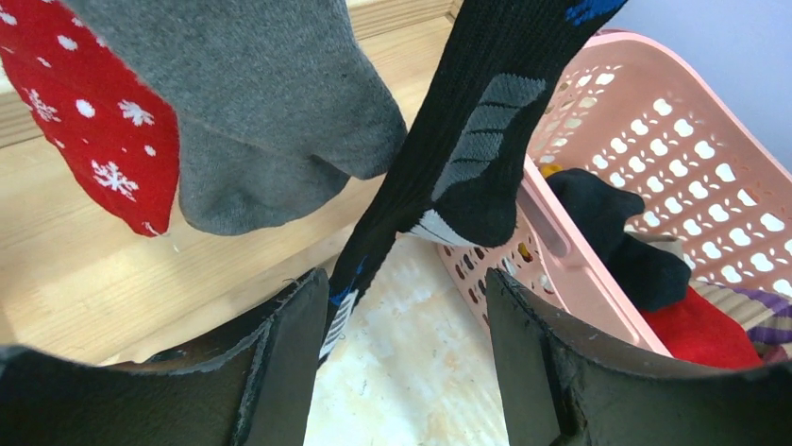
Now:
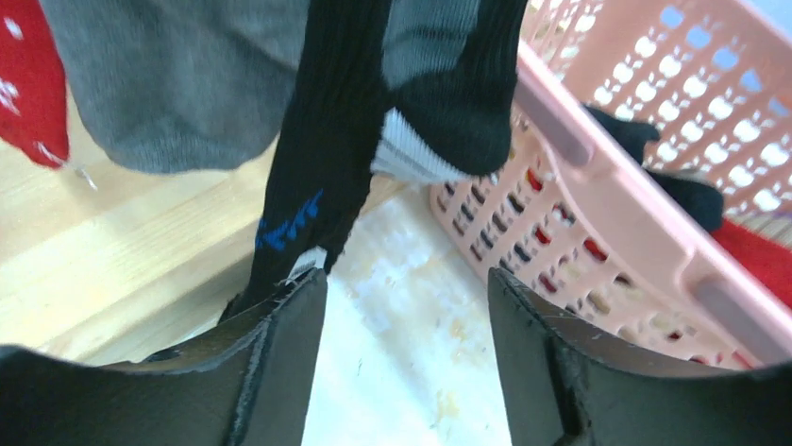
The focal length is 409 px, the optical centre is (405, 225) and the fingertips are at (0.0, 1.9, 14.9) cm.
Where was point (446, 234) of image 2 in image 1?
[448, 275]
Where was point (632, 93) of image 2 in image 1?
[626, 163]
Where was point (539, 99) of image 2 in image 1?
[534, 203]
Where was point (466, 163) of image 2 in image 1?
[482, 241]
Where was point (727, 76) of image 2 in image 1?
[705, 164]
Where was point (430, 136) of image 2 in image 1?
[457, 226]
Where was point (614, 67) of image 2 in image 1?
[611, 139]
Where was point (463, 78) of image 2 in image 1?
[483, 183]
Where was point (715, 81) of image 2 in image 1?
[695, 166]
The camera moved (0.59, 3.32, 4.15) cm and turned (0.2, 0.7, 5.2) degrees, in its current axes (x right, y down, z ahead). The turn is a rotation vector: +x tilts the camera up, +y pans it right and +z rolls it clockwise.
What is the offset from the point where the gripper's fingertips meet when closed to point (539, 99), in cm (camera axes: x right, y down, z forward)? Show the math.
Match in image 1: (534, 203)
Lens distortion: small
Without the rotation = (534, 203) rotated by (-0.2, -0.7, -5.2) degrees = (526, 193)
Shift in y = 193 - 99 = 94 px
Pixels from centre = 193 - 225 = -32 px
Depth = (focal length · move down - pixels from centre · move ahead) / shift = (409 · 3.32 - (-32) · 4.15) / 94 = (1357.88 - (-132.8)) / 94 = 1490.68 / 94 = 15.9 cm
Right of the camera = (x - centre x) · depth / focal length = (539 - 405) · 15.9 / 409 = 5.2 cm
Down from the camera = (y - centre y) · depth / focal length = (99 - 225) · 15.9 / 409 = -4.9 cm
From the fingertips = (right, down, depth) - fingertips = (5.2, -4.9, 15.9) - (0.0, 1.9, 14.9) = (5.2, -6.8, 1.0) cm
Would closing now pinch that exact spot? no
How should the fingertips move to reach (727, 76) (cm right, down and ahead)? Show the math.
Match in image 1: (705, 164)
Lens distortion: small
Without the rotation = (705, 164) rotated by (-0.2, -0.7, -5.2) degrees = (691, 140)
Shift in y = 140 - 76 = 64 px
Pixels from centre = 140 - 225 = -85 px
Depth = (focal length · move down - pixels from centre · move ahead) / shift = (409 · 3.32 - (-85) · 4.15) / 64 = (1357.88 - (-352.75)) / 64 = 1710.63 / 64 = 26.7 cm
Right of the camera ≈ 21.3 cm
Down from the camera ≈ -9.9 cm
From the fingertips = (right, down, depth) - fingertips = (21.3, -9.9, 26.7) - (0.0, 1.9, 14.9) = (21.3, -11.8, 11.8) cm
Would closing now pinch that exact spot? no
